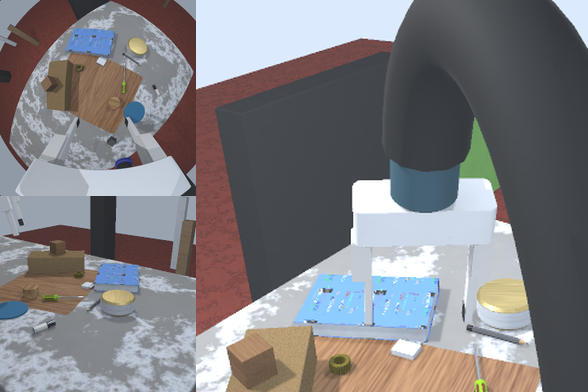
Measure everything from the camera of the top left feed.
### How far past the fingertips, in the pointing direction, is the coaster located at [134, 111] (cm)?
15.1

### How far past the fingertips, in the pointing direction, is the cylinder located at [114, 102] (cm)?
14.4

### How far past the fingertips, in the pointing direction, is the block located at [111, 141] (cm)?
11.2

